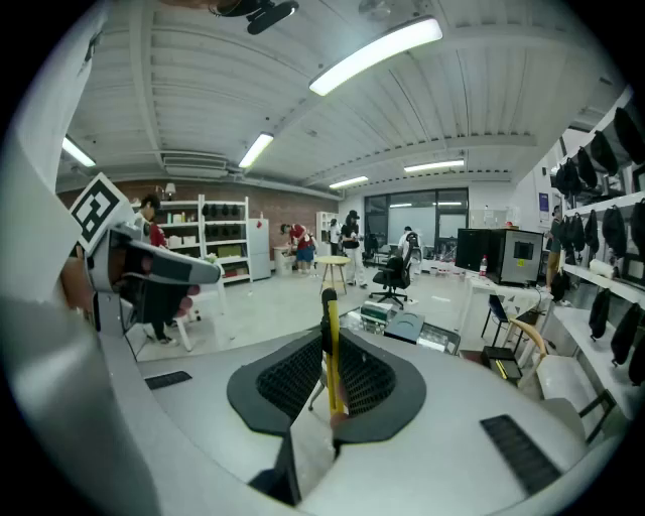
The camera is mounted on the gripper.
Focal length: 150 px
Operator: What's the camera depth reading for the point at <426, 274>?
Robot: 378 cm
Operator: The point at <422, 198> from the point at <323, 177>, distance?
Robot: 302 cm
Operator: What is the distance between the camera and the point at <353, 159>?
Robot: 320 cm
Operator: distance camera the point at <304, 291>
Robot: 296 cm
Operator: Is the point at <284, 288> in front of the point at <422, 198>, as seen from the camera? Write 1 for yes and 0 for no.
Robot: 1
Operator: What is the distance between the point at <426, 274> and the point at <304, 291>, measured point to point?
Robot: 329 cm
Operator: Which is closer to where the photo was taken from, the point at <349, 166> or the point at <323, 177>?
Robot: the point at <349, 166>
